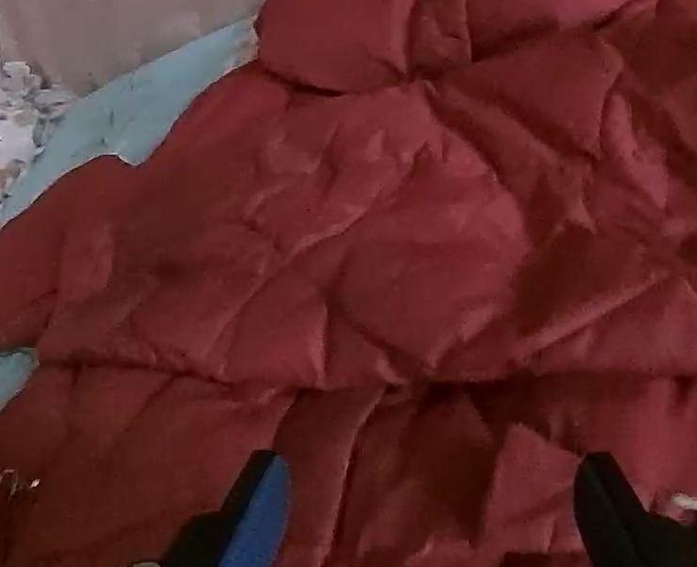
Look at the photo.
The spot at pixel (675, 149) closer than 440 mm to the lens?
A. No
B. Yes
B
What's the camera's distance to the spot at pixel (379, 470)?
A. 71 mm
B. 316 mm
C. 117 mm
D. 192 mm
D
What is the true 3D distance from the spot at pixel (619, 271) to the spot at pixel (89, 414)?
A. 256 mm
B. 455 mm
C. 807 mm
A
